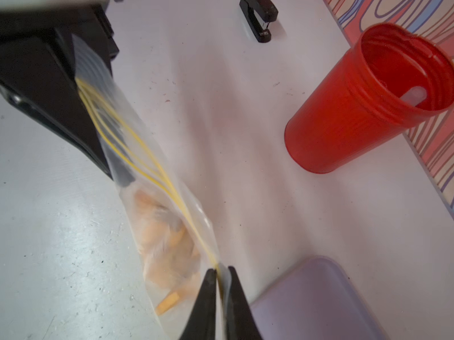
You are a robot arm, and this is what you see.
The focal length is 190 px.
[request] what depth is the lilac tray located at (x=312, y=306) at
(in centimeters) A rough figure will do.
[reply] Roughly 25 cm
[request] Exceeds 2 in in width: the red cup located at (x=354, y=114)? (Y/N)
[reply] Y
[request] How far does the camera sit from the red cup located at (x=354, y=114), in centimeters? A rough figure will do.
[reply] Roughly 20 cm
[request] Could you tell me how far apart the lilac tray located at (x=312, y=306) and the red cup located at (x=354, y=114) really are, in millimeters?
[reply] Roughly 229 mm
